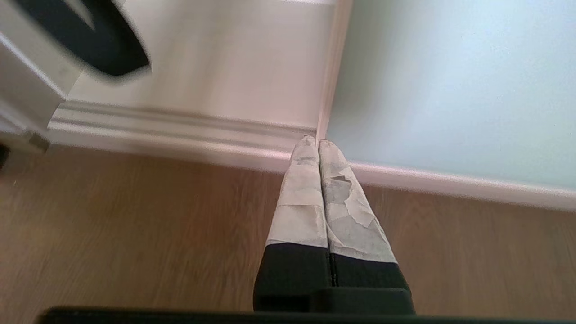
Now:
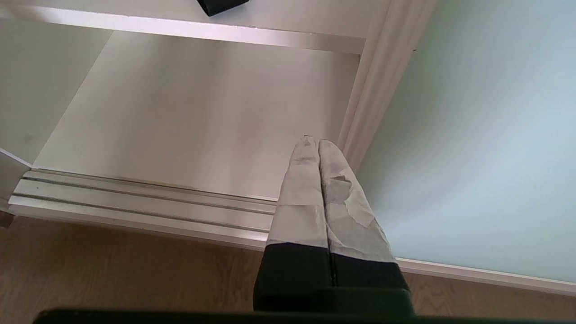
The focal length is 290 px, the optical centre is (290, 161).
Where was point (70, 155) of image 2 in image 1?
[99, 89]
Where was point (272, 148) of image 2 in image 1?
[272, 84]
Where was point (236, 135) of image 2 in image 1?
[241, 74]
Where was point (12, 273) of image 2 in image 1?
[54, 185]
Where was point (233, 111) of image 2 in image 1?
[238, 55]
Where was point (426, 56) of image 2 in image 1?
out of view
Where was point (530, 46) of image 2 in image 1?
out of view
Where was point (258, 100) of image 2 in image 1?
[259, 47]
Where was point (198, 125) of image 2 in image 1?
[209, 66]
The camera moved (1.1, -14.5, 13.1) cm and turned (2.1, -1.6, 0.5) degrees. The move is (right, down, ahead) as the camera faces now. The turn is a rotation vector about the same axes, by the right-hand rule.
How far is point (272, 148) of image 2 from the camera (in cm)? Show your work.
In image 1: (272, 84)
Lens distortion: small
With the camera's turn undone = (272, 84) rotated by (-2.1, 1.6, -0.5) degrees = (280, 95)
Disparity in y = 95 − 148 = -53 px
Pixels from centre = 95 − 161 = -66 px
Depth = (focal length × move down − pixels from centre × move ahead) ÷ disparity = (290 × (-14.5) − (-66) × 13.1) ÷ (-53) = (-4205 − (-864.6)) ÷ (-53) = -3340.4 ÷ (-53) = 63.0 cm
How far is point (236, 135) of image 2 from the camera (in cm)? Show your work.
In image 1: (241, 74)
Lens distortion: small
With the camera's turn undone = (241, 74) rotated by (-2.1, 1.6, -0.5) degrees = (249, 86)
Disparity in y = 86 − 135 = -49 px
Pixels from centre = 86 − 161 = -75 px
Depth = (focal length × move down − pixels from centre × move ahead) ÷ disparity = (290 × (-14.5) − (-75) × 13.1) ÷ (-49) = (-4205 − (-982.5)) ÷ (-49) = -3222.5 ÷ (-49) = 65.8 cm
